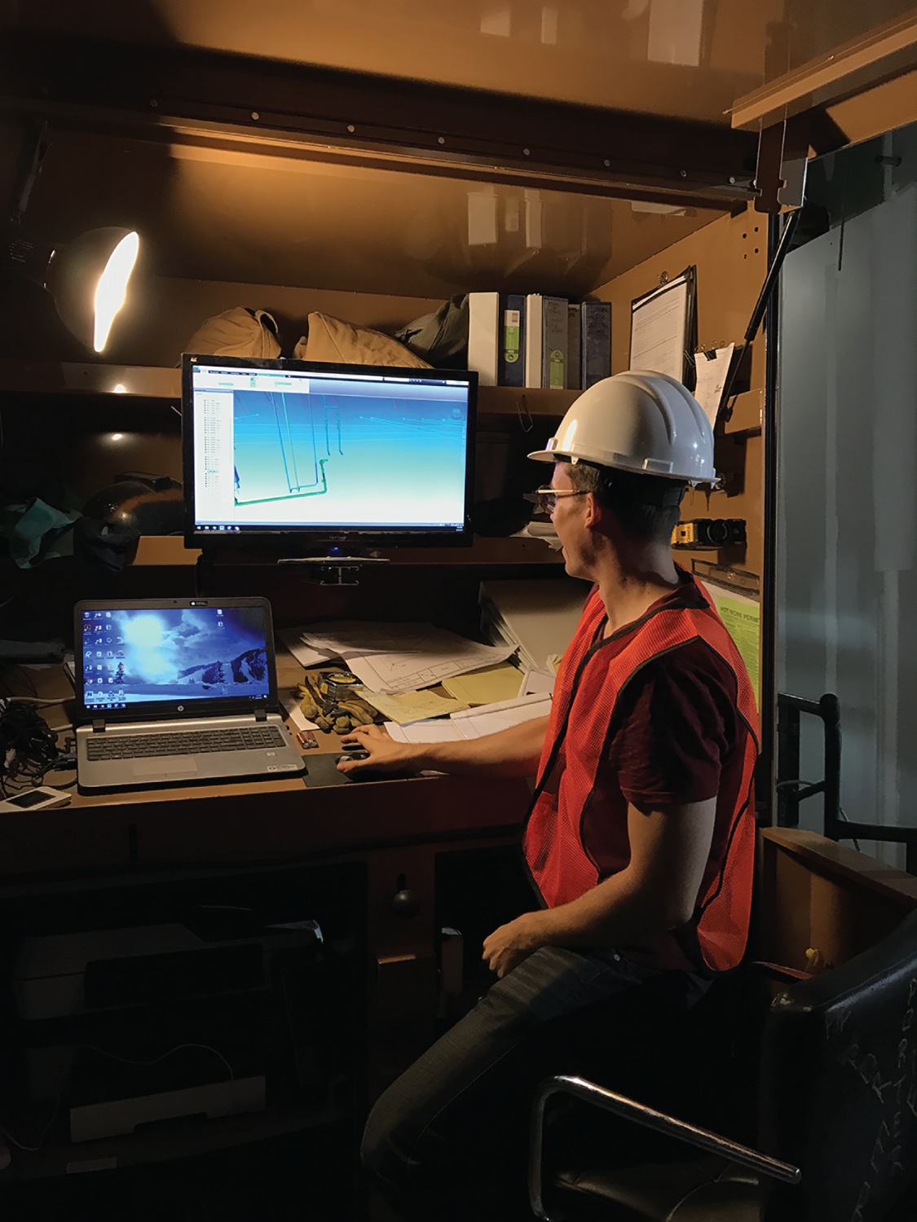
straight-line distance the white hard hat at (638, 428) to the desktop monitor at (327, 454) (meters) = 0.66
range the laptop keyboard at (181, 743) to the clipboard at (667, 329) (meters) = 1.24
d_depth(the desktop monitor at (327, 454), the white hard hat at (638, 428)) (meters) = 0.40
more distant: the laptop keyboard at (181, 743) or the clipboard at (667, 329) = clipboard
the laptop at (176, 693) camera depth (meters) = 1.95
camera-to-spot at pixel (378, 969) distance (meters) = 1.79
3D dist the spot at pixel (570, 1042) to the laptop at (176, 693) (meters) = 0.91
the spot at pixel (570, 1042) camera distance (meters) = 1.52
